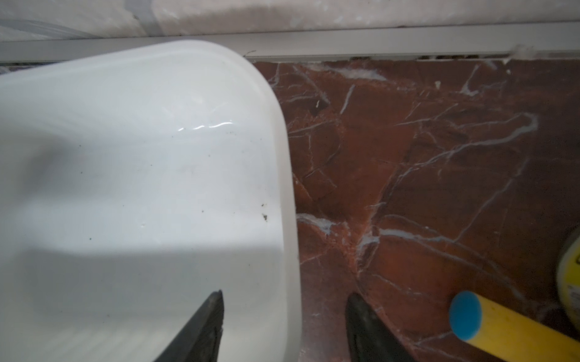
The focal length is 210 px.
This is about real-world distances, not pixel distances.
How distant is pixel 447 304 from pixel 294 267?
4.73 inches

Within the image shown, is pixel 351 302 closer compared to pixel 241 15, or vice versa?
pixel 351 302

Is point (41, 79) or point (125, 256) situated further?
point (125, 256)

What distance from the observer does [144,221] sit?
16.0 cm

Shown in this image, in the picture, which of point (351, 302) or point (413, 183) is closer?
point (351, 302)

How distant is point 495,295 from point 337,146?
0.430 ft

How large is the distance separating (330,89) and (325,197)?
0.074 metres

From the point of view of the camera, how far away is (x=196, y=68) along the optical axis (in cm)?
10.2

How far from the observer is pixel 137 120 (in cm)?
14.2

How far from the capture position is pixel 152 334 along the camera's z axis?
0.152 meters

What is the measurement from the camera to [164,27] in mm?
184

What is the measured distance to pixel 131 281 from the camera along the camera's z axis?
0.158 meters

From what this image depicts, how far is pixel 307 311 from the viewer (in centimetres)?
14.4

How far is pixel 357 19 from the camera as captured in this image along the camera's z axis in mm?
168

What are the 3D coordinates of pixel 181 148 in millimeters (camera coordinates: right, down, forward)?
(-85, -24, 160)

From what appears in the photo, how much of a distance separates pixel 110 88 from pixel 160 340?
0.165 meters

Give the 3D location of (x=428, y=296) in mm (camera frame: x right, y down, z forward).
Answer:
(90, 70, 137)

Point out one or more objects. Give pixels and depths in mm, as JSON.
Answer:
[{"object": "yellow stick", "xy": [506, 332], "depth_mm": 110}]
